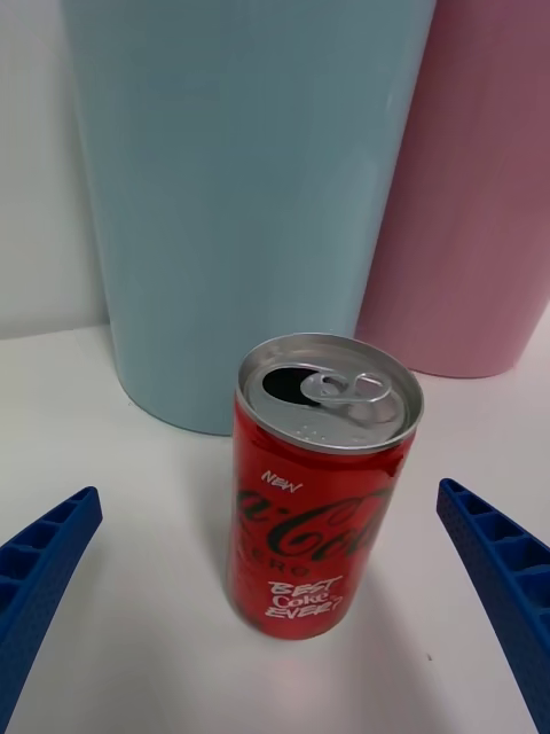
camera depth of the small red aluminum can @ 320,487:
113 mm
the pink bin @ 481,182 distance from lens:
243 mm
dist the spot at 23,141 to the spot at 233,624:
276 mm
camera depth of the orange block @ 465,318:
Not in this picture
